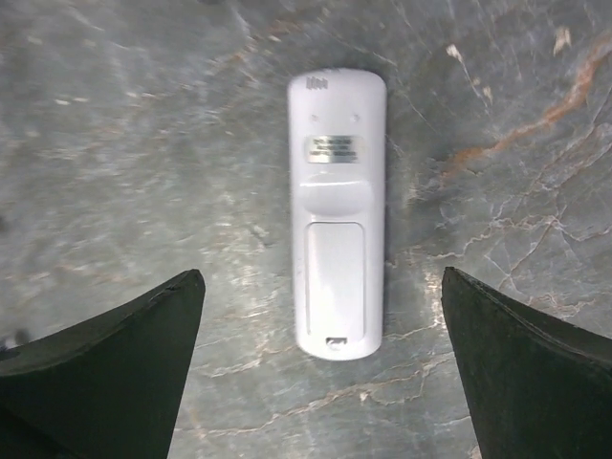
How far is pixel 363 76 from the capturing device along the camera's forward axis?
0.185 meters

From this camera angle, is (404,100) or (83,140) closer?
(404,100)

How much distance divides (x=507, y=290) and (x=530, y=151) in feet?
0.231

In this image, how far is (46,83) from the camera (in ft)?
0.740

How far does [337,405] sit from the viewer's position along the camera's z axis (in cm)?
23.6

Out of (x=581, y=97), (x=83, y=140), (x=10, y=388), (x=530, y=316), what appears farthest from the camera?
(x=83, y=140)

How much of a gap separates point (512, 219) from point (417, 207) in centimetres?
4.7

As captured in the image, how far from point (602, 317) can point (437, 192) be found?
0.351 ft

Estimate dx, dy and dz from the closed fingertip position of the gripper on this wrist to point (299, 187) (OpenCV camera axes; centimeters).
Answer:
(-0.8, -3.7, 4.7)

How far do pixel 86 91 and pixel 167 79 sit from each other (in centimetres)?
4.6

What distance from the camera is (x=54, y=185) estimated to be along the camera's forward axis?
0.778 ft

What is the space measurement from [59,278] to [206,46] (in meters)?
0.159

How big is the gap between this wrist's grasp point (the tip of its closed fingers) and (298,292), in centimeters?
6.0

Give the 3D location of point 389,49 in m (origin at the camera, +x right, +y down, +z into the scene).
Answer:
(0.040, -0.086, 0.194)

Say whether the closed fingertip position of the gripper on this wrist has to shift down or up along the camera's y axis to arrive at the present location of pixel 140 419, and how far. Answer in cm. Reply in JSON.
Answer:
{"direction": "down", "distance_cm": 2.8}

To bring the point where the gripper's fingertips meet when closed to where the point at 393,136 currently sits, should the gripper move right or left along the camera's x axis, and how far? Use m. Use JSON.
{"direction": "right", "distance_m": 0.038}

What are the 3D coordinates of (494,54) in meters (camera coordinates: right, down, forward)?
(0.088, -0.082, 0.187)

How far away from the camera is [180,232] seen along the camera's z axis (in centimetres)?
23.0

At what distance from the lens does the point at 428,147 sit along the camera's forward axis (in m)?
0.200

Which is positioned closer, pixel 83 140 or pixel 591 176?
pixel 591 176

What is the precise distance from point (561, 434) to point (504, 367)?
0.077 ft

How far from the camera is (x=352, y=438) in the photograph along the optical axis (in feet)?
0.784

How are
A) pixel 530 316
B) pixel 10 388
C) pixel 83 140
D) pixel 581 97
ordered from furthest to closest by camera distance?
pixel 83 140 > pixel 581 97 > pixel 530 316 > pixel 10 388

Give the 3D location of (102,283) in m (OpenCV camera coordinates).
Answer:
(-0.118, 0.031, 0.245)

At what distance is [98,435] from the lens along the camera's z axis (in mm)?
83

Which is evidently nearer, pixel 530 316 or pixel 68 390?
pixel 68 390

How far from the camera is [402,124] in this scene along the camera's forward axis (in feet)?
0.657
